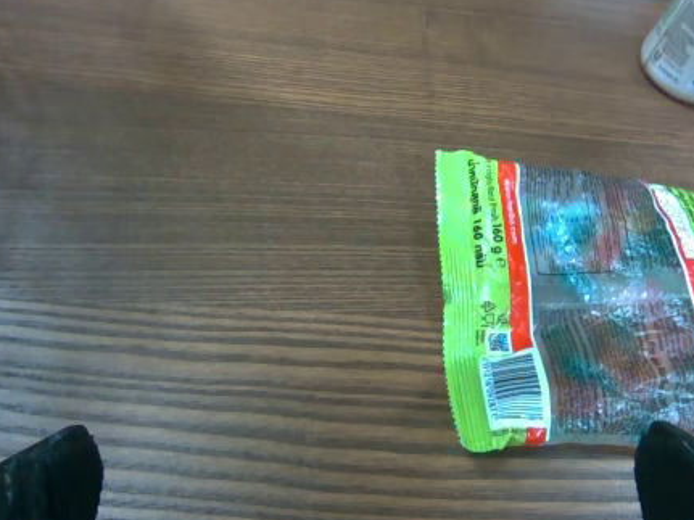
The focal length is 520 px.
**Question:** How far back from the lens is the surface at (649, 480)? Tell me briefly.
**Answer:** 0.085m or so.

**Question:** From the camera, how far is the surface at (503, 216)? Answer in a sentence.
**Answer:** The camera is 0.230m from the surface at (503, 216).

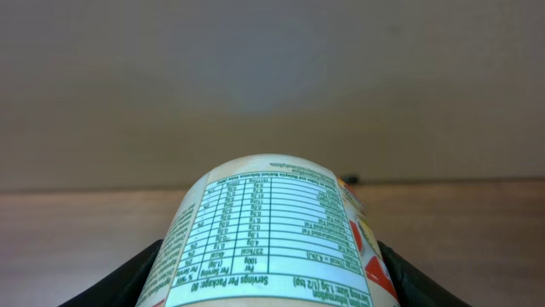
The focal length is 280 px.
**Question:** How far back from the lens is the surface at (517, 136)? Tell me briefly.
**Answer:** 0.280m or so.

**Question:** From the camera, how far is the surface at (123, 59)? Answer in a sentence.
**Answer:** The camera is 0.200m from the surface at (123, 59).

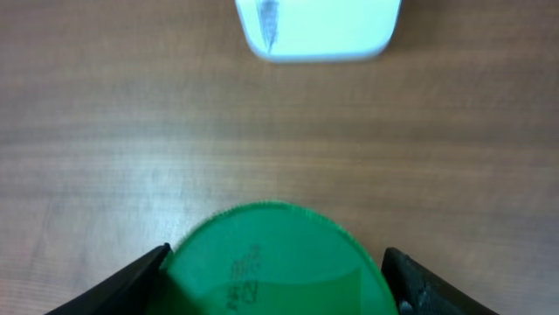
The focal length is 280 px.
**Question:** How far back from the lens is the surface at (397, 265)? Tell me briefly.
**Answer:** 0.082m or so.

**Question:** From the camera, how far is the surface at (396, 95)? Answer in a sentence.
**Answer:** The camera is 0.178m from the surface at (396, 95).

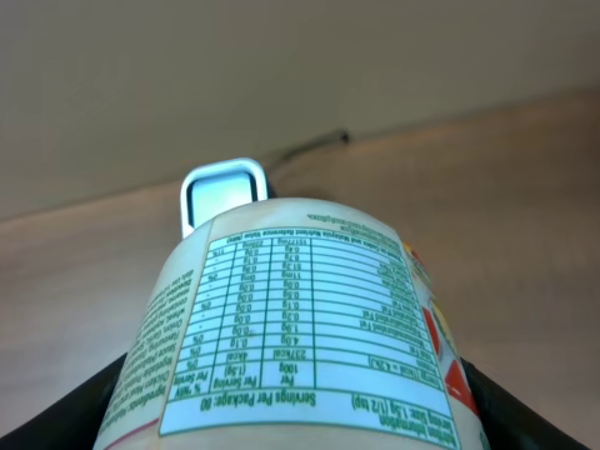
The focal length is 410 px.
**Question:** How far back from the lens is the surface at (501, 46)? Tell me briefly.
**Answer:** 0.379m or so.

**Question:** From the camera, how far is the surface at (289, 83)? Answer in a sentence.
**Answer:** The camera is 0.401m from the surface at (289, 83).

